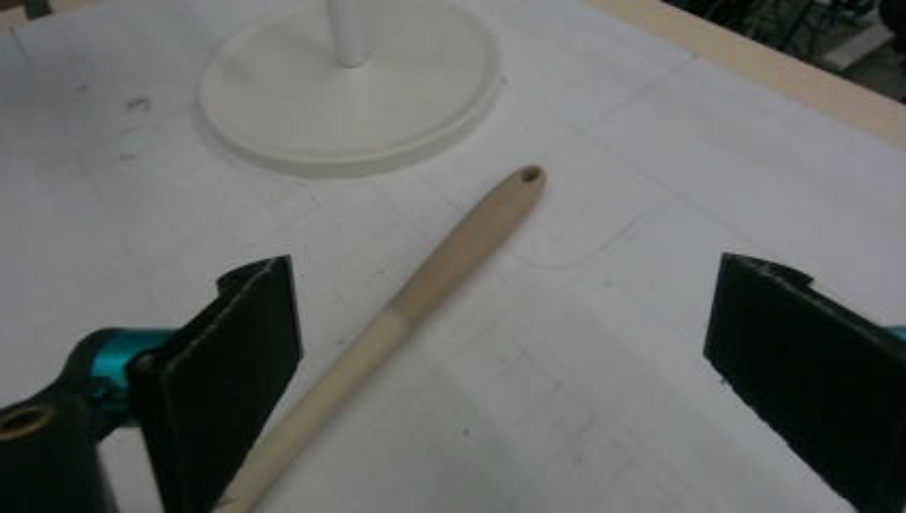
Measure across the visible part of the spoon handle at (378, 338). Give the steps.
Actual size ~ 1.7 cm
Edge pixels: (365, 326), (393, 353)
Size in the image = sqrt((393 - 365)**2 + (353 - 326)**2) = 39 px
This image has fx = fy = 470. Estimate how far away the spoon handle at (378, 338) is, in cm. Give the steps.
Distance = focal length * actual size / size in the image = 470 * 1.7 / 39 = 20.5 cm
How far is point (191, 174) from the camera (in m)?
0.275
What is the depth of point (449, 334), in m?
0.207
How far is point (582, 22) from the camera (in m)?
0.363
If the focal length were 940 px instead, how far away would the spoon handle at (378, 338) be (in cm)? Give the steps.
Distance = focal length * actual size / size in the image = 940 * 1.7 / 39 = 41.0 cm
